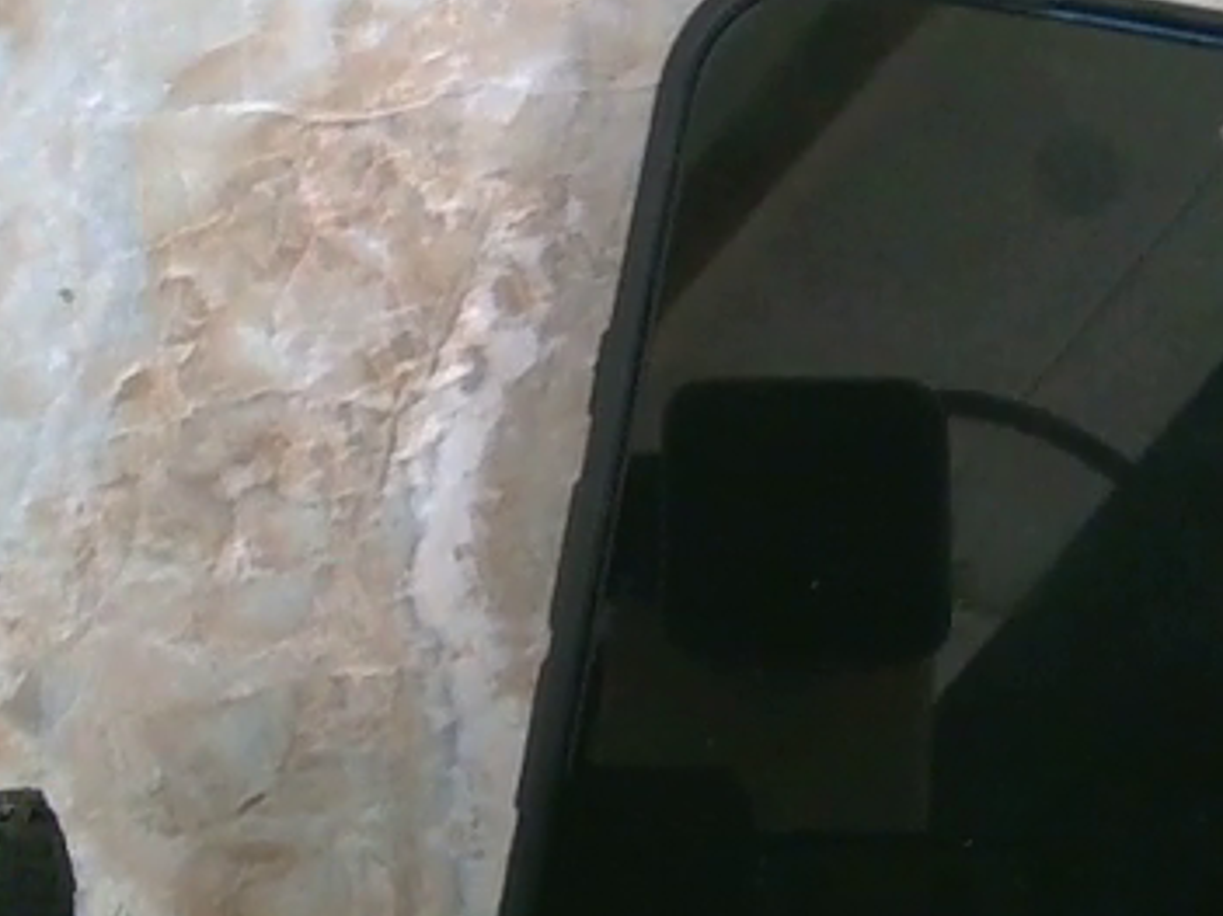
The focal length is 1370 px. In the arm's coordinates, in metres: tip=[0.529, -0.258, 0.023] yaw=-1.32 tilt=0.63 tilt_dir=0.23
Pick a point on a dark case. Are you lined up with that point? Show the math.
Dark case: at (1057, 604)
Spot straight below the gripper: (721, 856)
Error right in the picture ≈ 0.024 m
Error up in the picture ≈ 0.018 m
Picture right, in the arm's axes = (cos(yaw), sin(yaw)) = (cos(-1.32), sin(-1.32)) = (0.248, -0.969)
Picture up, in the arm's axes = (-sin(yaw), cos(yaw)) = (0.969, 0.248)
Move = error right · picture right + error up · picture up = 0.024 · (0.248, -0.969) + 0.018 · (0.969, 0.248) = (0.023, -0.019) m
Target = tip + move = (0.529, -0.258) + (0.023, -0.019) = (0.552, -0.277) m
Distance to move = √(0.023² + (-0.019)²) = 0.030 m
Lined up (within 0.02 m)? 0.030 ≥ 0.02, so no
